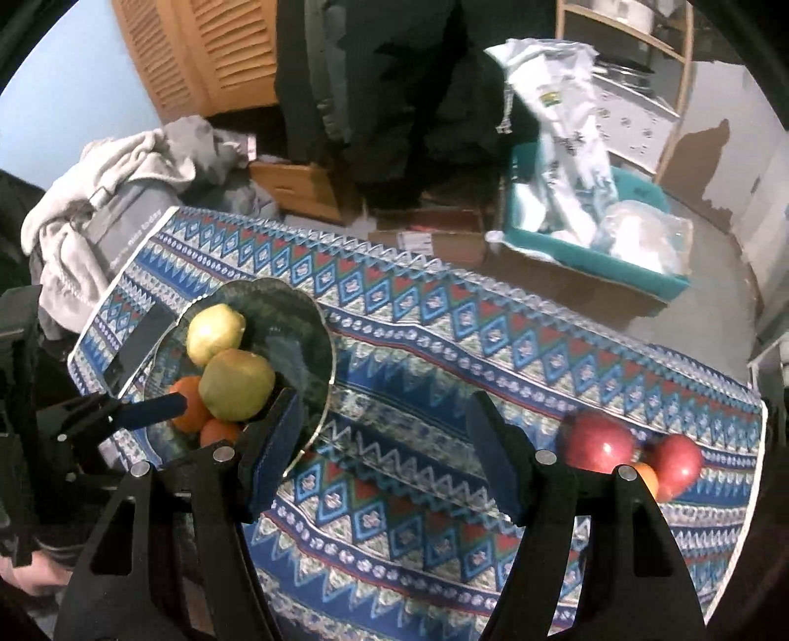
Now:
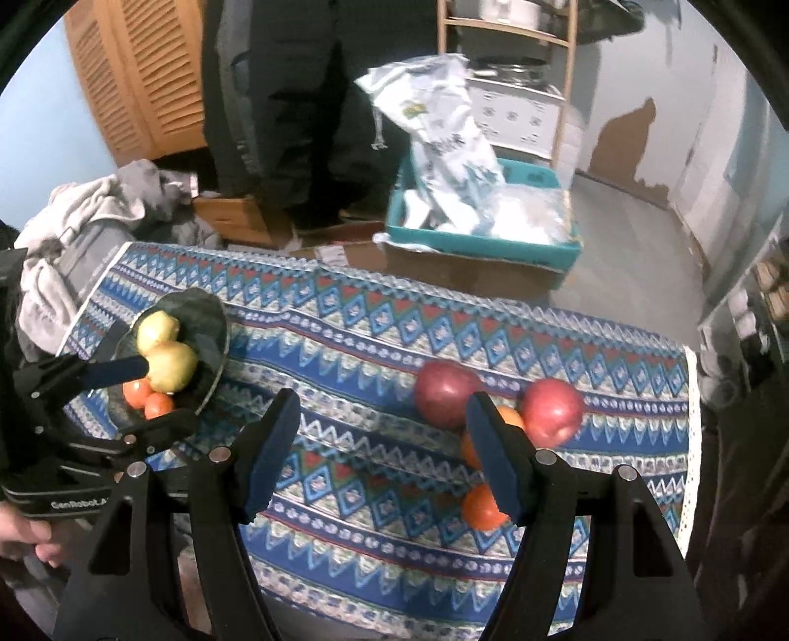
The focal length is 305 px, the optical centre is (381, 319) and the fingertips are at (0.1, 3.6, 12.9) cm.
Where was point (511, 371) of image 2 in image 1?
[640, 419]
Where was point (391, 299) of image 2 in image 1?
[536, 325]
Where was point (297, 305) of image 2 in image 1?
[425, 322]
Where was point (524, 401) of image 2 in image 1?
[654, 455]
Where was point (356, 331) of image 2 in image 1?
[497, 362]
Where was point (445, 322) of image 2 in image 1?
[591, 361]
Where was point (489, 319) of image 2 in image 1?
[632, 362]
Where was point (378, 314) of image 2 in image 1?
[521, 343]
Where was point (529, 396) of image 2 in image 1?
[659, 450]
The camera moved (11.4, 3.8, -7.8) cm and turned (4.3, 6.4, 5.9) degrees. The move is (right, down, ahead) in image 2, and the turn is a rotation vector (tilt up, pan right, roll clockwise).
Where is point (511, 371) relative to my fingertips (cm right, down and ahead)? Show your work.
In image 1: (640, 419)
Lens distortion: too large to triangulate
Depth by eye ≈ 32.7 cm
Right of the camera ≈ 15.0 cm
Down from the camera ≈ 6.1 cm
From the fingertips = (right, down, depth) − fingertips = (15.0, 6.1, 32.7) − (0.1, 3.6, 12.9) = (14.9, 2.5, 19.8) cm
Between the fingers? no
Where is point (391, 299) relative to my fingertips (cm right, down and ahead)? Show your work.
In image 1: (536, 325)
Lens distortion: too large to triangulate
Depth by eye ≈ 37.6 cm
Right of the camera = (x − centre x) × depth ÷ focal length = (391 − 381) × 37.6 ÷ 305 = 1.2 cm
Down from the camera = (y − centre y) × depth ÷ focal length = (299 − 319) × 37.6 ÷ 305 = -2.5 cm
From the fingertips = (right, down, depth) − fingertips = (1.2, -2.5, 37.6) − (0.1, 3.6, 12.9) = (1.1, -6.1, 24.7) cm
Between the fingers? no
